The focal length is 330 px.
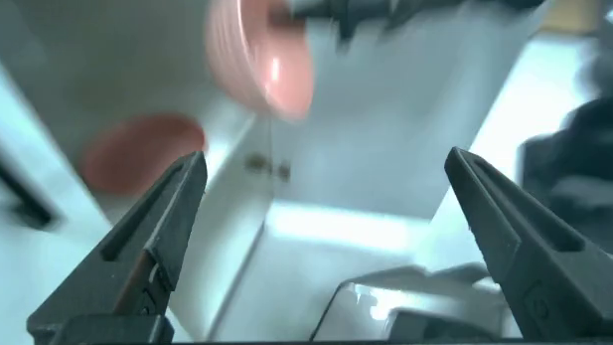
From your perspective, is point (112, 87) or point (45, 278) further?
point (112, 87)

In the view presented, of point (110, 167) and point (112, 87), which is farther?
point (112, 87)

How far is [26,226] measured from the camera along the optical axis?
21.3 centimetres

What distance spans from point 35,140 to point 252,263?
0.677m

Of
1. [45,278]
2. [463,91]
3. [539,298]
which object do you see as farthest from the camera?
[463,91]

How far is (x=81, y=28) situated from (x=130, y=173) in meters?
0.410

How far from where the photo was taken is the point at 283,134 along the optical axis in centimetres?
68.8

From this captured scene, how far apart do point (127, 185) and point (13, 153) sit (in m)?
0.240

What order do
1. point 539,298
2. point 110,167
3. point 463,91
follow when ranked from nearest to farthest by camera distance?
point 539,298
point 110,167
point 463,91

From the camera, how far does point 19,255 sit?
0.702 feet

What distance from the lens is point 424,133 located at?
641 millimetres

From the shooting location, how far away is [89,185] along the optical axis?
424 millimetres

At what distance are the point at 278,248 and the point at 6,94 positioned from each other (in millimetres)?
740

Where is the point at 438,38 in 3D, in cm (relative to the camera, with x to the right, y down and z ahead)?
(20.6, -20.9, 51.5)

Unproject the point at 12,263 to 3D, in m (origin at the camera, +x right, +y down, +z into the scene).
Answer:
(-0.191, 0.060, 0.210)

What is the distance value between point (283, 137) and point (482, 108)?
0.379 meters

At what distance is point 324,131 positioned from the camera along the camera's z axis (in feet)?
2.189

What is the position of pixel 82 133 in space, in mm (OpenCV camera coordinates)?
(-350, -61, 510)

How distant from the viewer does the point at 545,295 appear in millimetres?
78

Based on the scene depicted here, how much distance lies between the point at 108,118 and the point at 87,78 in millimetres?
157

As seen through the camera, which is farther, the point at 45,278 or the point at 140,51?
the point at 140,51

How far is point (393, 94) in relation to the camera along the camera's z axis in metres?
0.591

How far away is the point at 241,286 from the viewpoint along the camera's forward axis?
2.592ft
